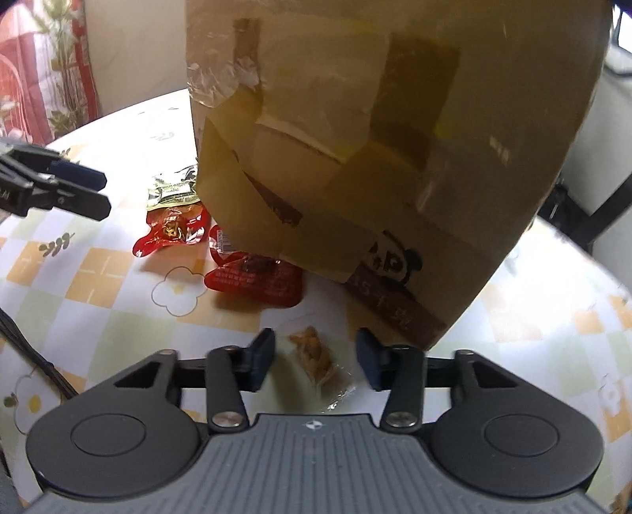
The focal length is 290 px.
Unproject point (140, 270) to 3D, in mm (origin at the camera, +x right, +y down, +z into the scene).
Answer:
(-136, 8, 203)

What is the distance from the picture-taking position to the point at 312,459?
4.5cm

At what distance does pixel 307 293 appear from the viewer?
198 mm

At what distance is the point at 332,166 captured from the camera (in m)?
0.150

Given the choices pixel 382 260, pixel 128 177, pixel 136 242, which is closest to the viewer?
pixel 382 260

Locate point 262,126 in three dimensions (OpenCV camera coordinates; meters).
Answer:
(-0.033, -0.085, 0.173)

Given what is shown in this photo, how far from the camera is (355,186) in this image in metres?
0.119

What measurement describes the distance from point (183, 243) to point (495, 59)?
0.760ft

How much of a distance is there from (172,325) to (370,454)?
0.166 meters

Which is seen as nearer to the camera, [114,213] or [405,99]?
[405,99]

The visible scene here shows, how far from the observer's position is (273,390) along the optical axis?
0.152 m

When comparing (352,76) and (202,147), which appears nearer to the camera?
(352,76)

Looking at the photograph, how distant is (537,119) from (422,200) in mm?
63

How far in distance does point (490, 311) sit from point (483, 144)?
6.29 inches

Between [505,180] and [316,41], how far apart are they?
0.340ft

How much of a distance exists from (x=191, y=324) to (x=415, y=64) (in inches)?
7.40

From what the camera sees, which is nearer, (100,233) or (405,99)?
(405,99)

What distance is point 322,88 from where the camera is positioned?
0.413ft

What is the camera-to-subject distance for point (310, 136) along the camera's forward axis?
149mm

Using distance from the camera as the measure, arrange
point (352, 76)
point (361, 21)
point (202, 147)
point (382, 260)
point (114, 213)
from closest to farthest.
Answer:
point (361, 21), point (352, 76), point (202, 147), point (382, 260), point (114, 213)

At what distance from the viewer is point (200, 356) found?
162 mm

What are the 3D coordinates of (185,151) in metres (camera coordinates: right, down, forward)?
(-0.158, -0.133, 0.320)

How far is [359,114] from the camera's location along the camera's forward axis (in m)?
0.120
